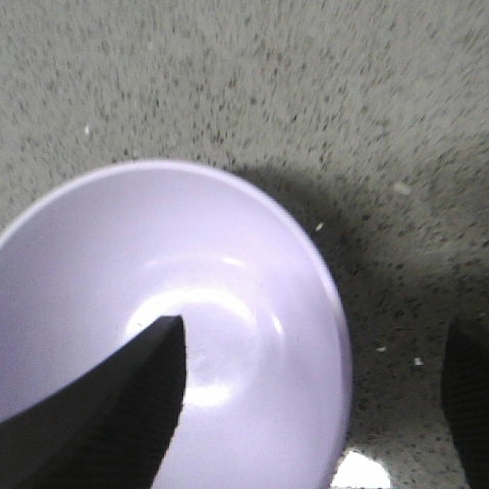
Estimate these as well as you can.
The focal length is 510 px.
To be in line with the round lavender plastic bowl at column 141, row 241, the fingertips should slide 0.066 m to the left.
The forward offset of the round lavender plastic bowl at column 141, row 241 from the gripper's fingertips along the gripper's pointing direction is 0.076 m.
